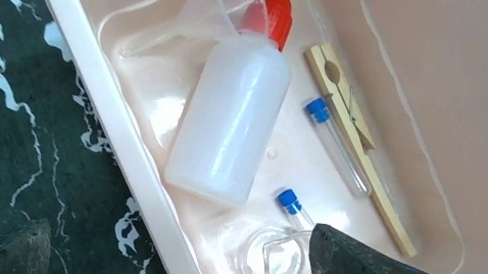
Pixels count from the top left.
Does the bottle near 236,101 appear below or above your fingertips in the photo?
In the photo, the bottle near 236,101 is above the fingertips.
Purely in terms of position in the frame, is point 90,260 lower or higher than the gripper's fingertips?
In the frame, point 90,260 appears lower than the gripper's fingertips.
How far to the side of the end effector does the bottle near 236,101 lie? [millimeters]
For the bottle near 236,101: 35 mm to the right.
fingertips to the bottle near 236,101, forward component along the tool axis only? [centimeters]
13.5 cm from the fingertips.
